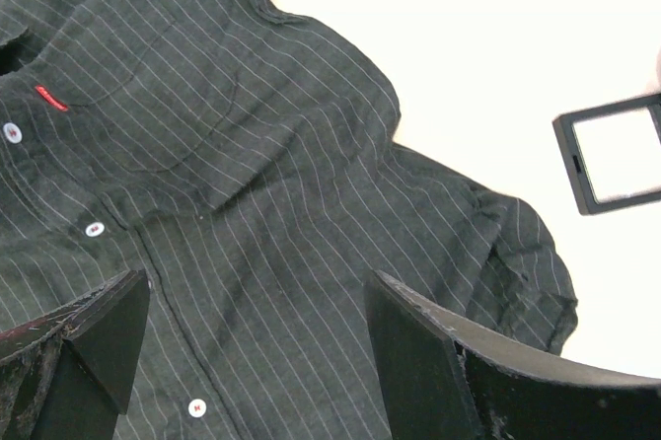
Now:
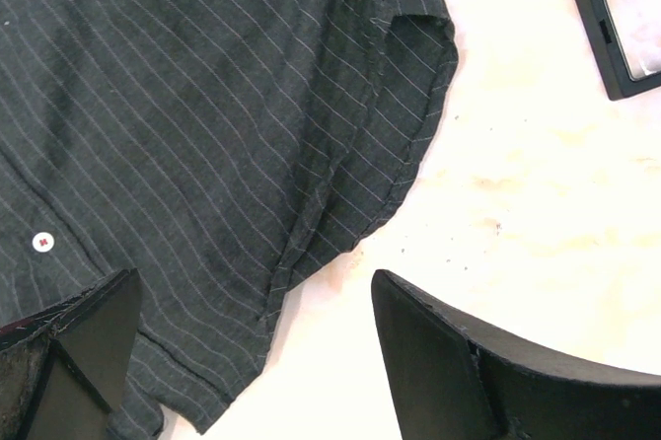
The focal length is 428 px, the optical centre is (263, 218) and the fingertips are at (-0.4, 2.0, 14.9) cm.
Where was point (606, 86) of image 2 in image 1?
[578, 206]
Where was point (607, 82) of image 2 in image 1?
[578, 202]
